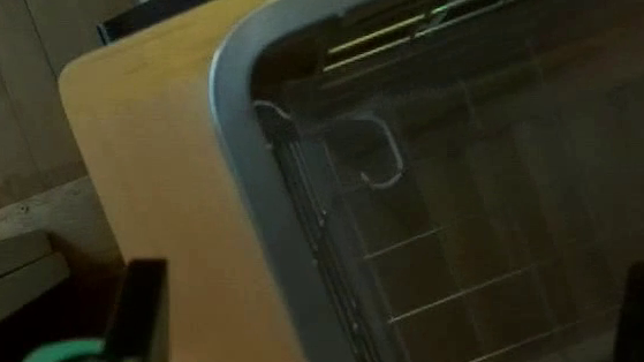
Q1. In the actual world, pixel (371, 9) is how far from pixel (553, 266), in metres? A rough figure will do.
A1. Approximately 0.23 metres.

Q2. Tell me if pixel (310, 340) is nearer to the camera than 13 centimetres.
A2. No.

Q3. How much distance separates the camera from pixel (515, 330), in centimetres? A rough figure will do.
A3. About 42 centimetres.

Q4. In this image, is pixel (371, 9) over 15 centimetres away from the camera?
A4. Yes.

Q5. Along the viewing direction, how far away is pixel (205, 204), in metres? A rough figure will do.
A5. Its depth is about 0.22 metres.

